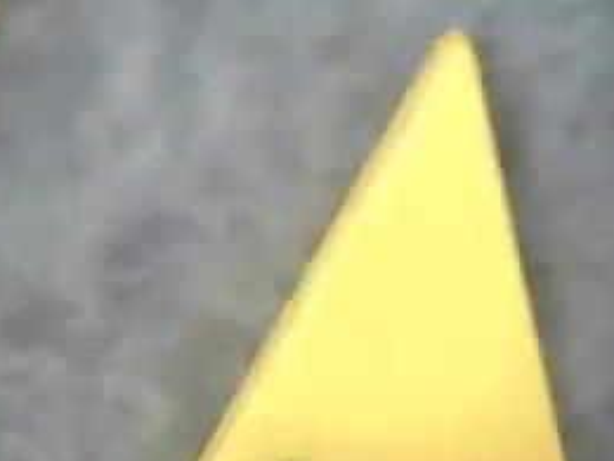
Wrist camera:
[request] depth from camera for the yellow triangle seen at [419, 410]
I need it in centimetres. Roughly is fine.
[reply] Roughly 12 centimetres.
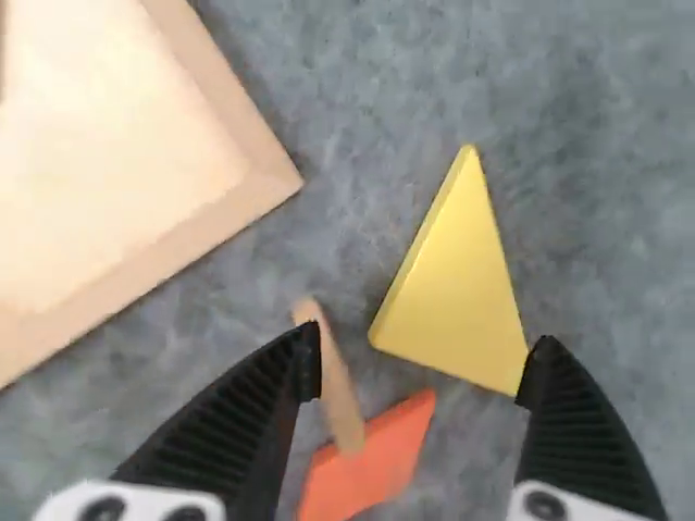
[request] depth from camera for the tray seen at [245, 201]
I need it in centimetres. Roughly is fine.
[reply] Roughly 14 centimetres.
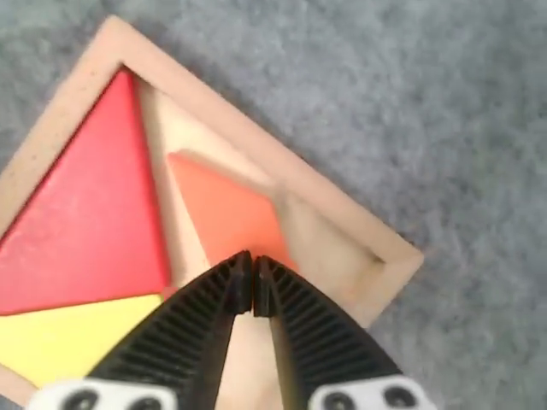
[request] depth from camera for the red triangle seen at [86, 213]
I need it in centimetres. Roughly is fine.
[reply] Roughly 12 centimetres.
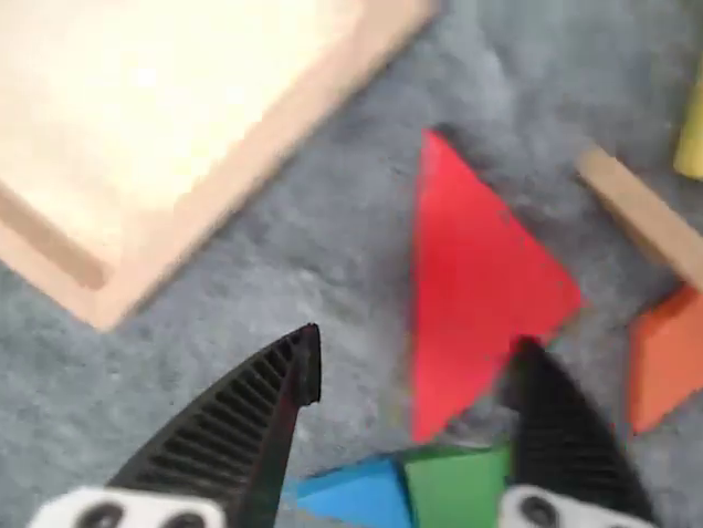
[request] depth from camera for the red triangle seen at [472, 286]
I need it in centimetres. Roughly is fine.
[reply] Roughly 14 centimetres.
